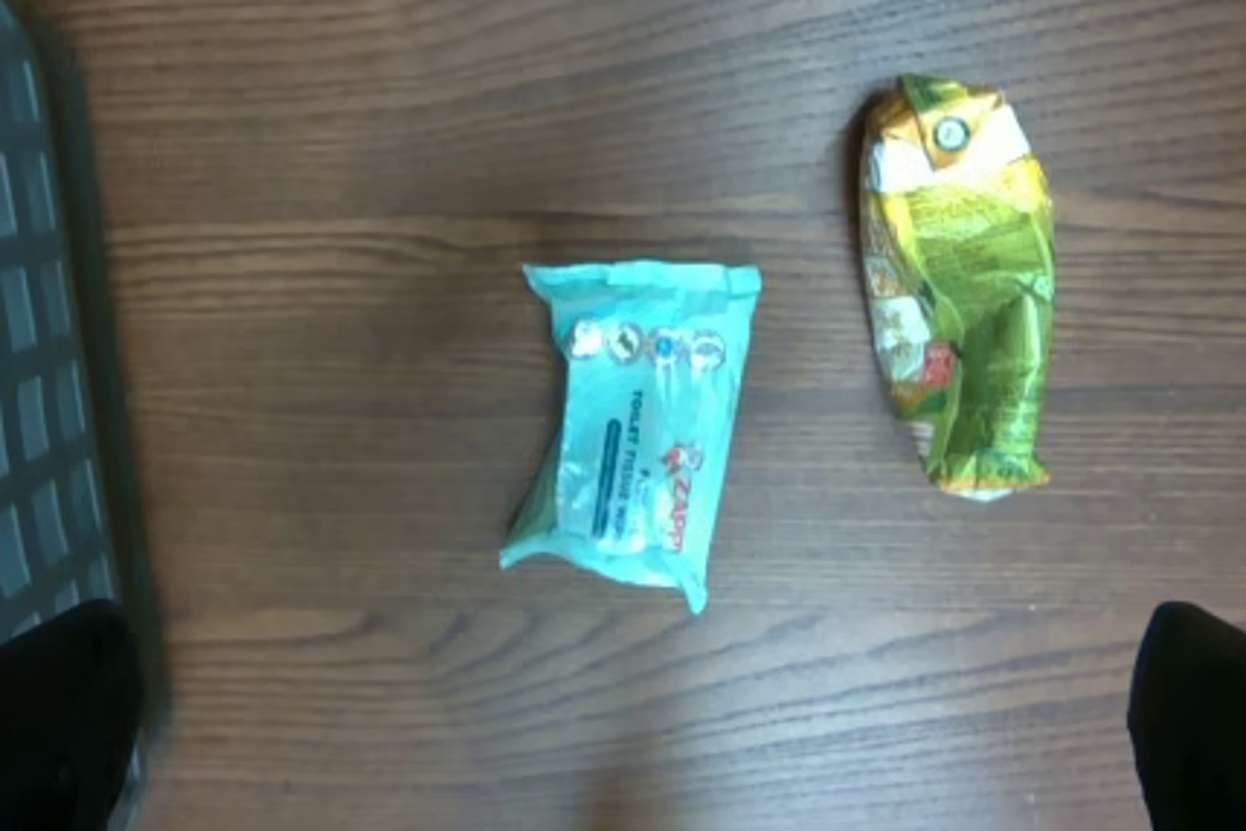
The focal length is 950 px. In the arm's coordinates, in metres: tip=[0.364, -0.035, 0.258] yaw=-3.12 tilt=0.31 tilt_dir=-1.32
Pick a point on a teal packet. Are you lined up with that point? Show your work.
Teal packet: pixel (652, 318)
Going straight down, the gripper lands at: (665, 310)
Error right in the picture ≈ -0.005 m
Error up in the picture ≈ -0.003 m
Picture right, in the arm's axes = (cos(yaw), sin(yaw)) = (cos(-3.12), sin(-3.12)) = (-1.000, -0.022)
Picture up, in the arm's axes = (-sin(yaw), cos(yaw)) = (0.022, -1.000)
Move = error right × picture right + error up × picture up = -0.005 × (-1.000, -0.022) + (-0.003) × (0.022, -1.000) = (0.005, 0.003) m
Target = tip + move = (0.364, -0.035) + (0.005, 0.003) = (0.369, -0.032) m
Distance to move = √(0.005² + 0.003²) = 0.006 m
Lined up (within 0.02 m)? 0.006 < 0.02, so yes
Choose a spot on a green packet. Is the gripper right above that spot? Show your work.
Green packet: pixel (954, 184)
Going straight down, the gripper lands at: (665, 310)
Error right in the picture ≈ 0.089 m
Error up in the picture ≈ 0.046 m
Picture right, in the arm's axes = (cos(yaw), sin(yaw)) = (cos(-3.12), sin(-3.12)) = (-1.000, -0.022)
Picture up, in the arm's axes = (-sin(yaw), cos(yaw)) = (0.022, -1.000)
Move = error right × picture right + error up × picture up = 0.089 × (-1.000, -0.022) + 0.046 × (0.022, -1.000) = (-0.088, -0.048) m
Target = tip + move = (0.364, -0.035) + (-0.088, -0.048) = (0.276, -0.083) m
Distance to move = √((-0.088)² + (-0.048)²) = 0.100 m
Lined up (within 0.02 m)? 0.100 ≥ 0.02, so no
